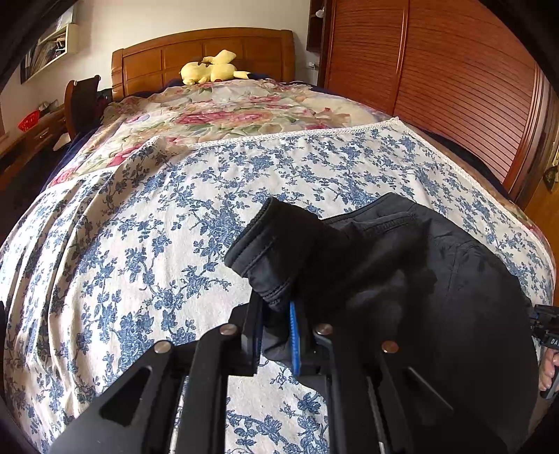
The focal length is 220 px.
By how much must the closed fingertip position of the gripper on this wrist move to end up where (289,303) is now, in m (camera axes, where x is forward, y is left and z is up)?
(-0.031, -0.006, 0.000)

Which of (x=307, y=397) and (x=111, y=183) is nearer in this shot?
(x=307, y=397)

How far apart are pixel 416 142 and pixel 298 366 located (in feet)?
2.268

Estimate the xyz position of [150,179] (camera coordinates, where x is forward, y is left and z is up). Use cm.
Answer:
(37.6, 26.2, 10.8)

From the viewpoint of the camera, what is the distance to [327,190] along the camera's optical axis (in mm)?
359

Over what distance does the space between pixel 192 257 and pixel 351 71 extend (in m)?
1.403

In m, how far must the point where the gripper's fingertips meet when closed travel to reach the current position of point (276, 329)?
0.029

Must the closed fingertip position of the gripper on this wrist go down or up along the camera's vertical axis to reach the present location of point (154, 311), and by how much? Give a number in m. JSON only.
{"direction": "down", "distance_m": 0.050}

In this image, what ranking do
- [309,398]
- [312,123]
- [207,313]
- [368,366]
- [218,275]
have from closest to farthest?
[368,366]
[309,398]
[207,313]
[218,275]
[312,123]

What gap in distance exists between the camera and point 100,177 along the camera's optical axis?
1.186 feet

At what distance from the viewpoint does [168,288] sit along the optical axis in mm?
213

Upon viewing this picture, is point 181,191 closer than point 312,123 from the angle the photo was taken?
Yes

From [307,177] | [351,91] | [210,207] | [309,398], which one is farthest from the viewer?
[351,91]

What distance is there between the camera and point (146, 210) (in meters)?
0.309

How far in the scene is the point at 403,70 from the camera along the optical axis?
2.205ft

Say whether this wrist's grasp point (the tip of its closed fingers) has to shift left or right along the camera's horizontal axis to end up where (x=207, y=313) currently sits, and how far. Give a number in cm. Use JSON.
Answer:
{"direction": "left", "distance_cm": 7.0}

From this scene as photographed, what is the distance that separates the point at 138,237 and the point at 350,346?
302mm

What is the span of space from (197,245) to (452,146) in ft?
2.699

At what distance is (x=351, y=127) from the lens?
0.583 metres

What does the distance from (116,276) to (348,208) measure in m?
0.349

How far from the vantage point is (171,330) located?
0.586ft

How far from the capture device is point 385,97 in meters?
0.853

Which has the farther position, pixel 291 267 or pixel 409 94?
pixel 409 94

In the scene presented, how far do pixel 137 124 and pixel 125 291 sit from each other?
85.4cm

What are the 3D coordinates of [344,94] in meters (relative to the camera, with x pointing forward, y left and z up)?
(1.148, -0.439, 0.902)

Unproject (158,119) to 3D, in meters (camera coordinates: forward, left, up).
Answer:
(0.718, 0.506, 0.476)

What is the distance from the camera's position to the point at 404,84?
0.707 metres
